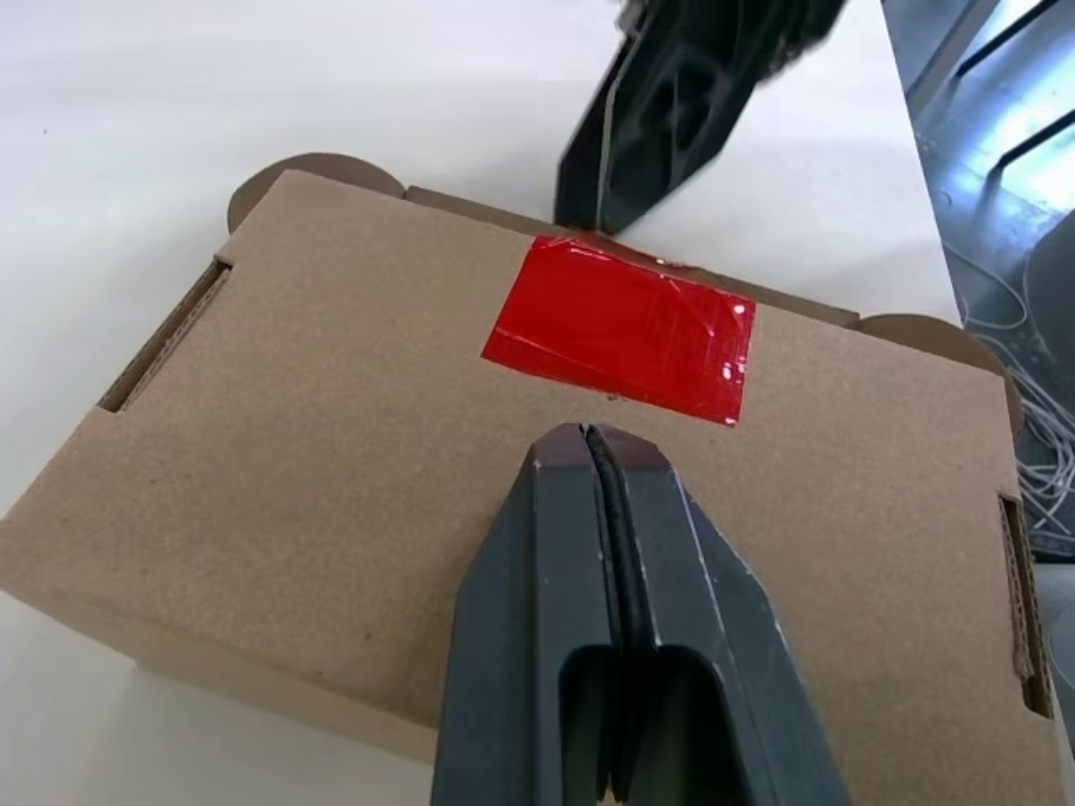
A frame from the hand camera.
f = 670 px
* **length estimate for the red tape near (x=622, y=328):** 4.4 cm.
